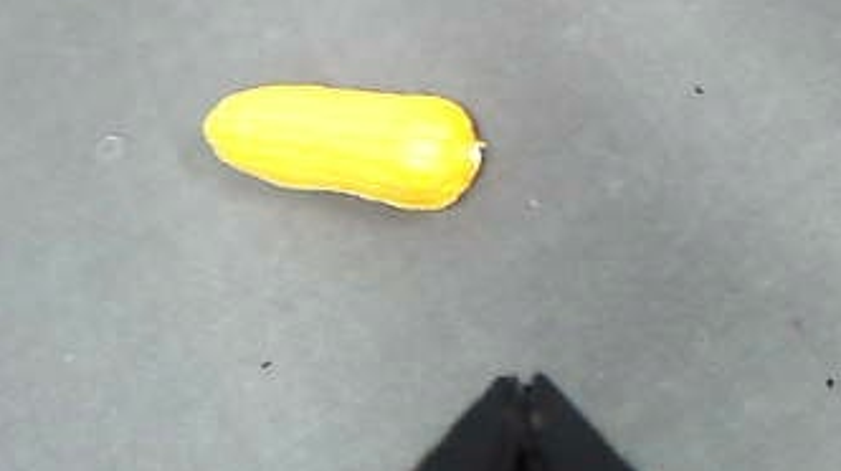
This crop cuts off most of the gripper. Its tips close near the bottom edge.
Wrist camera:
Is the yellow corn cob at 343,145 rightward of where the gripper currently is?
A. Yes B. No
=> B. No
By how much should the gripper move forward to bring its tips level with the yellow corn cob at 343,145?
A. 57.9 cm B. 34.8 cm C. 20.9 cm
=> B. 34.8 cm
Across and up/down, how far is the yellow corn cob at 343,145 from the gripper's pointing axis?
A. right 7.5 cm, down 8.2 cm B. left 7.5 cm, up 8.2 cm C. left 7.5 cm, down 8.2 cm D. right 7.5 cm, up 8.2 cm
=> C. left 7.5 cm, down 8.2 cm
